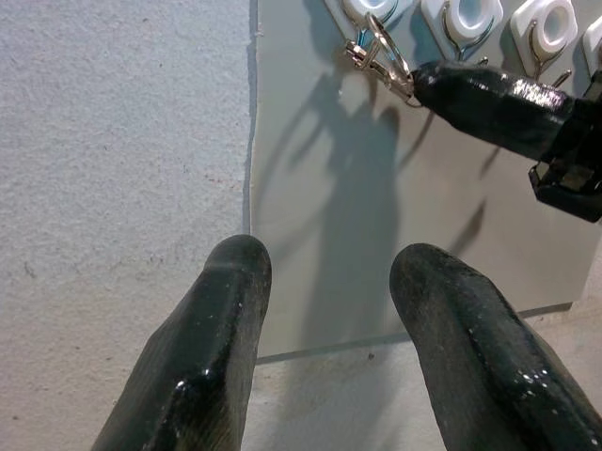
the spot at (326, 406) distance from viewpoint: 0.252 m
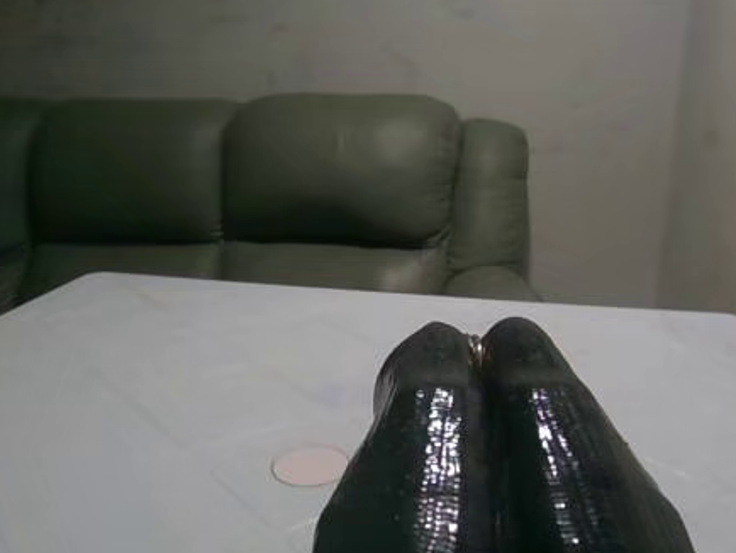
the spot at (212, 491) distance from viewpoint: 0.401 m
